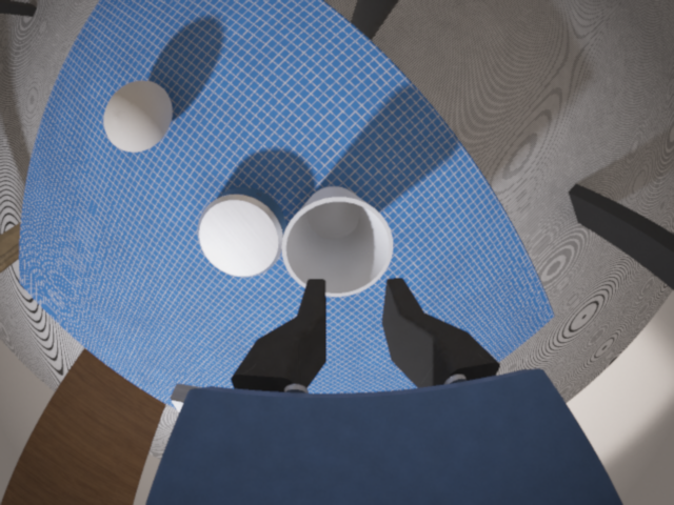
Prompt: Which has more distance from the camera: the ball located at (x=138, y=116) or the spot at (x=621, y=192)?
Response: spot at (x=621, y=192)

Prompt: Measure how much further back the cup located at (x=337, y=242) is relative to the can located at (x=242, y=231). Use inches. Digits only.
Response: 1.5

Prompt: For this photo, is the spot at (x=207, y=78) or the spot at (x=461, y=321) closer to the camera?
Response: spot at (x=207, y=78)

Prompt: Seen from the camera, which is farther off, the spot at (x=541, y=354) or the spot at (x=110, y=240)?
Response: spot at (x=541, y=354)

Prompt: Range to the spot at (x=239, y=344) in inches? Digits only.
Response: 13.8

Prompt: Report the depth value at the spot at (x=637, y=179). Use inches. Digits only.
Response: 42.9

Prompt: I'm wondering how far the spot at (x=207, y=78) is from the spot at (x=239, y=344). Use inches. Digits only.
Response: 12.8

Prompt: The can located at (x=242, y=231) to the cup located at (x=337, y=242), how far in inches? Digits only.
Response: 3.7

